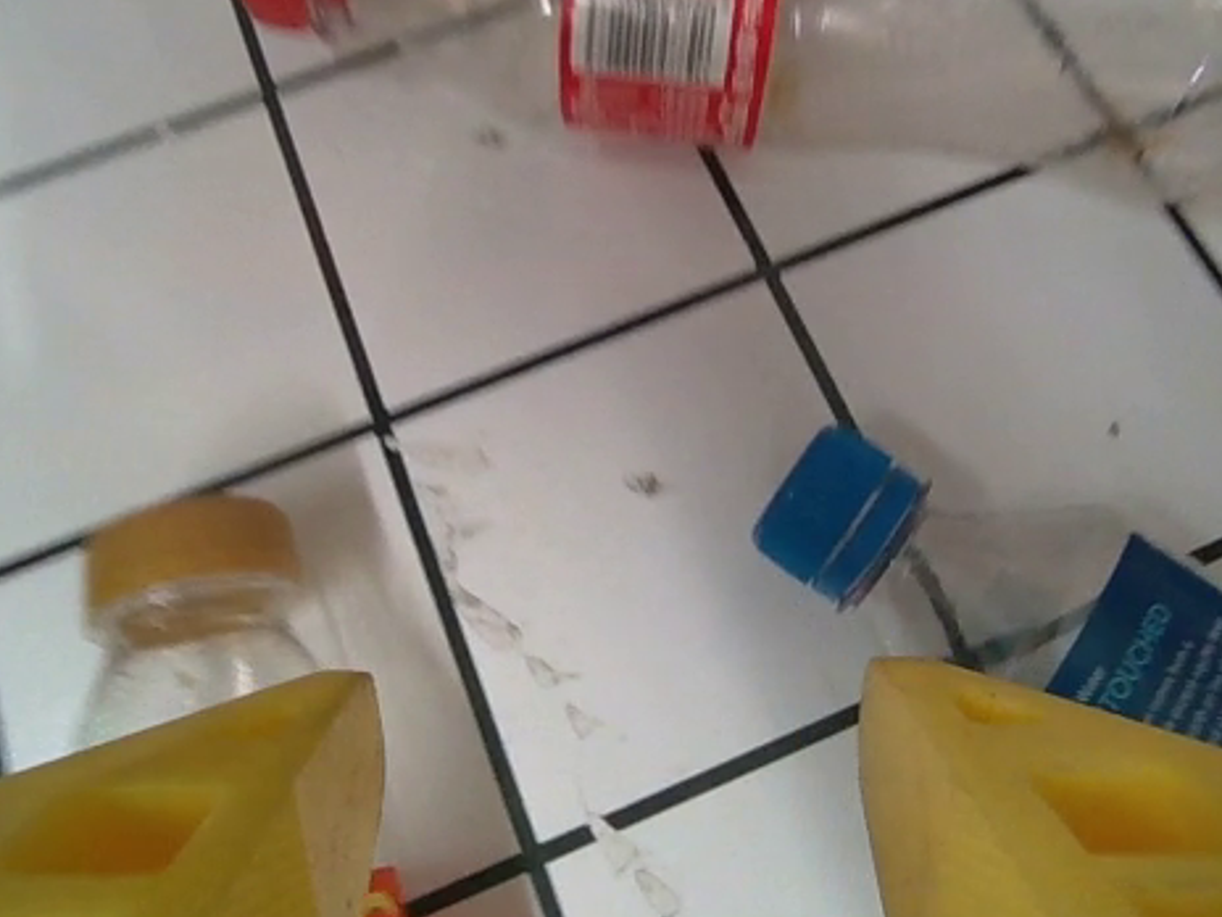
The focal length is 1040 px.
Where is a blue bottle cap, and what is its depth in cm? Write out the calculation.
Position in the image: (844, 509)
Edges: (796, 579), (885, 454)
Size in pixels = √((885 − 796)² + (579 − 454)²) = 153 px
Actual size ≈ 3.0 cm
Depth = focal length × actual size / size in pixels = 1040 × 3.0 / 153 = 20.4 cm
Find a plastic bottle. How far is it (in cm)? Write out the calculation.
Position in the image: (193, 581)
Edges: (94, 635), (301, 573)
Size in pixels = √((301 − 94)² + (635 − 573)²) = 216 px
Actual size ≈ 4.0 cm
Depth = focal length × actual size / size in pixels = 1040 × 4.0 / 216 = 19.3 cm
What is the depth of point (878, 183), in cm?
26.4
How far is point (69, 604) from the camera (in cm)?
23.3
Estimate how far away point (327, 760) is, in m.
0.078
